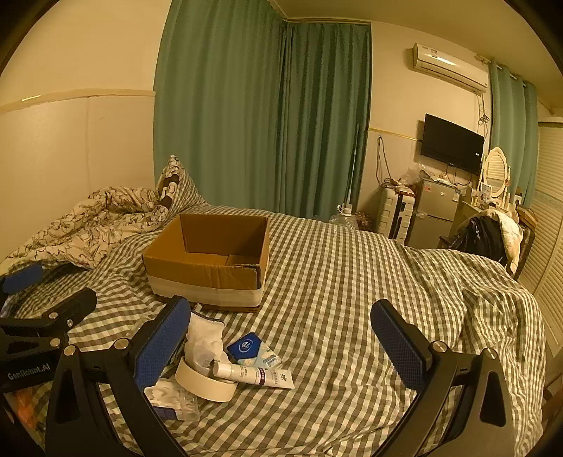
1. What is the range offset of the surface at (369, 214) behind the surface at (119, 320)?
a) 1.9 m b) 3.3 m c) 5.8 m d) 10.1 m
a)
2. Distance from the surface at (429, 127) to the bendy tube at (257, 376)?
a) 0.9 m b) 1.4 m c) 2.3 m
c)
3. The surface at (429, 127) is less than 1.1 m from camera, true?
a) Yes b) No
b)
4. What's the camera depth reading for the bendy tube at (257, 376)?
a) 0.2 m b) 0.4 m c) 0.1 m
a)
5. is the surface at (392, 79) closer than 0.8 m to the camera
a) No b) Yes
a)
